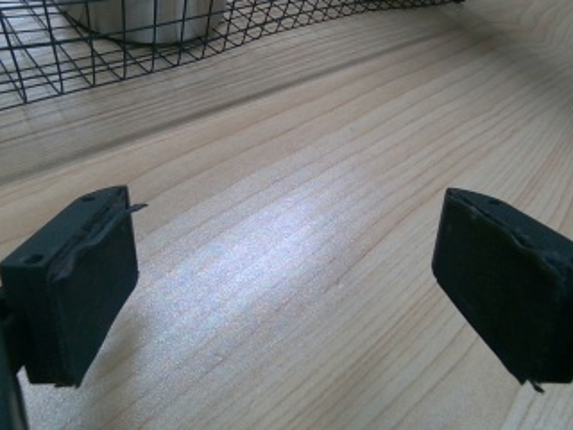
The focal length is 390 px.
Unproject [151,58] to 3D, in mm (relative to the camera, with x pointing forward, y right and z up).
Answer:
(184, -66, 76)

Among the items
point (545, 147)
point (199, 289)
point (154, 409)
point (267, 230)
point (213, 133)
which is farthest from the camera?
point (545, 147)

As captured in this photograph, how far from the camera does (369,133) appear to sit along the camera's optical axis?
194 mm

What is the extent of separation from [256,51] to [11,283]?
18.1 centimetres

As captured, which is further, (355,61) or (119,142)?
(355,61)

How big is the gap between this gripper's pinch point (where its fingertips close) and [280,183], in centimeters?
5.3

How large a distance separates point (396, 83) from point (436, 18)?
0.107m

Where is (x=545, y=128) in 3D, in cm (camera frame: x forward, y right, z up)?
(24.1, 15.4, 5.2)

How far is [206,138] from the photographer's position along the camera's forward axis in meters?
0.164

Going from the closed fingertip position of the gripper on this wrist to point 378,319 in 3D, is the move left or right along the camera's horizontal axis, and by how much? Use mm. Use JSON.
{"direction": "right", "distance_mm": 34}

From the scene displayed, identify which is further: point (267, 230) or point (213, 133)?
point (213, 133)

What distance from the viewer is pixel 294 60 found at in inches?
8.46

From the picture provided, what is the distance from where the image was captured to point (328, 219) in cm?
15.6

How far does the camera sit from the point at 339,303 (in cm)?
13.6

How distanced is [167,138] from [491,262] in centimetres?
12.6

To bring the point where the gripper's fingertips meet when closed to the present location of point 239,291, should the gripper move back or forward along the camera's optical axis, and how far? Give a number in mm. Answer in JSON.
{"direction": "forward", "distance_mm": 21}

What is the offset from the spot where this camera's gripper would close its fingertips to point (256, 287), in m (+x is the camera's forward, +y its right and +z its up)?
(0.023, -0.008, -0.029)

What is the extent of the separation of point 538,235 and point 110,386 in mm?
108

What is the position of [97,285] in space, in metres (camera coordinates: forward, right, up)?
(0.077, -0.039, -0.015)

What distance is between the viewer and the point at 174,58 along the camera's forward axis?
18.9 cm

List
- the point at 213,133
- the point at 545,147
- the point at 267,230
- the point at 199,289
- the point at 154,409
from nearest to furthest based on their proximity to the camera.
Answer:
1. the point at 154,409
2. the point at 199,289
3. the point at 267,230
4. the point at 213,133
5. the point at 545,147

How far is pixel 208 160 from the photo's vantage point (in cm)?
15.8

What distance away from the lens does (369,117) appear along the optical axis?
201 mm

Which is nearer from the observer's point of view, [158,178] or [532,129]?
[158,178]

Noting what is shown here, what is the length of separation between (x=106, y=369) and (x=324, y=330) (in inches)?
2.65

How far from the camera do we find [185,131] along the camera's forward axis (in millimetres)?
163

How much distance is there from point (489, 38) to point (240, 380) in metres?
0.304
